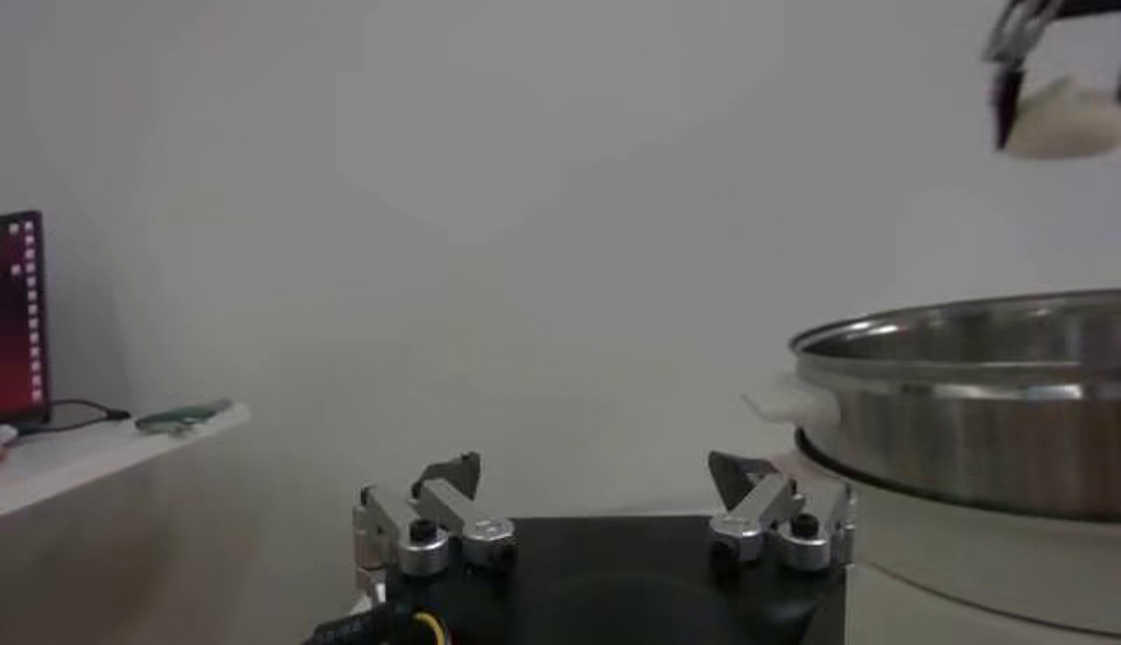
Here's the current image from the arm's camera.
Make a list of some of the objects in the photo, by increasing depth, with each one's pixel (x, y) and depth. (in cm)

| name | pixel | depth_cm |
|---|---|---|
| stainless steel steamer pot | [1013, 404] | 26.1 |
| black laptop | [25, 396] | 66.5 |

